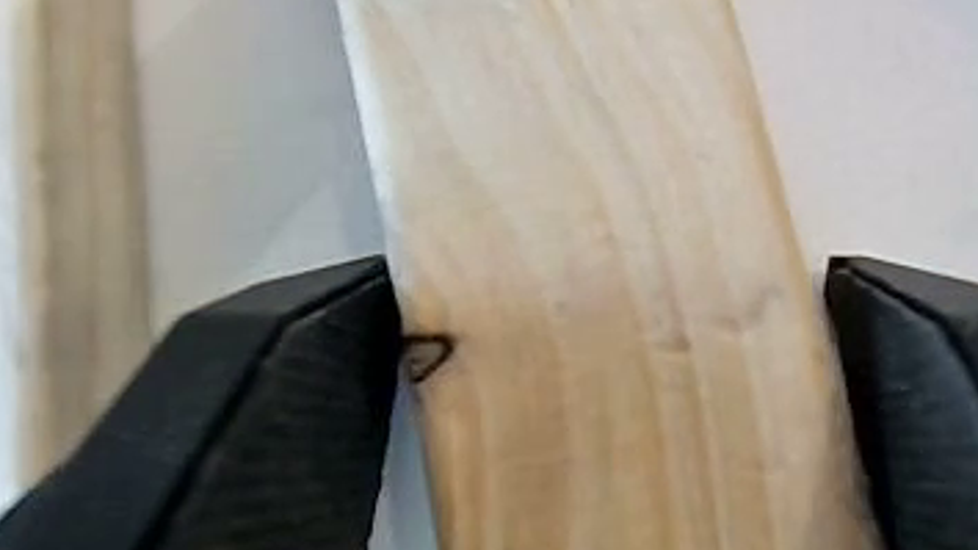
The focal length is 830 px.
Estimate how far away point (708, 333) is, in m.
0.083
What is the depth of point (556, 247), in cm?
8.6
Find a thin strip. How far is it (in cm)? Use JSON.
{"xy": [540, 53], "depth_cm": 9.1}
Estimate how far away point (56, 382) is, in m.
0.088
